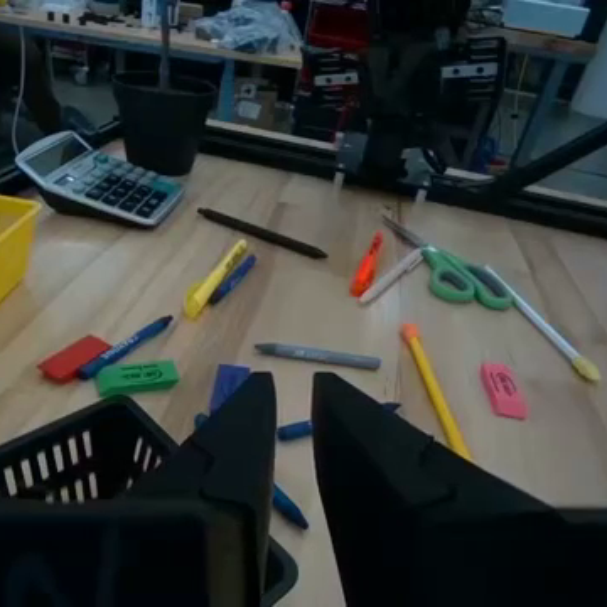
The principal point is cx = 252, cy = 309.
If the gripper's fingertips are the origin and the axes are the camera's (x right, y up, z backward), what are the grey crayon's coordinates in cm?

[2.6, -1.2, -27.1]

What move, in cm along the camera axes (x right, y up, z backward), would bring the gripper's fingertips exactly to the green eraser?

[-7.3, -2.3, -22.7]

